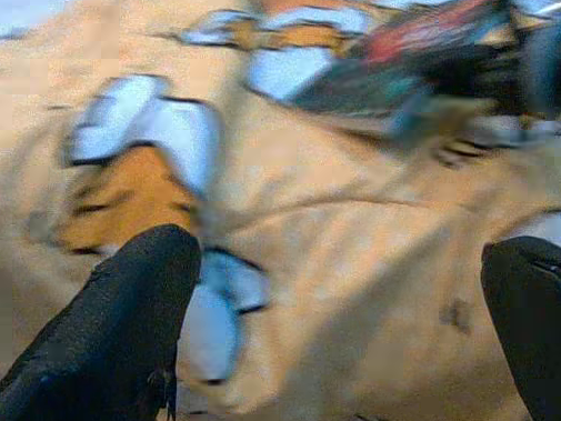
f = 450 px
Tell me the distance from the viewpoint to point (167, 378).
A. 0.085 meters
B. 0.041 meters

A.

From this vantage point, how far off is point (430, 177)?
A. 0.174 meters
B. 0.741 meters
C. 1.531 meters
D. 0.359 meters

D.

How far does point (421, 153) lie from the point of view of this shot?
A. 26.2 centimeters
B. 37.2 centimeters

B.

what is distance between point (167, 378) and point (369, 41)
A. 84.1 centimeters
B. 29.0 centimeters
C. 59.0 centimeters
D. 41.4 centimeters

D.

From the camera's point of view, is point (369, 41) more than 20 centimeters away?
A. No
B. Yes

B.

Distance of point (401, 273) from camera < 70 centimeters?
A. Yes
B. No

A.

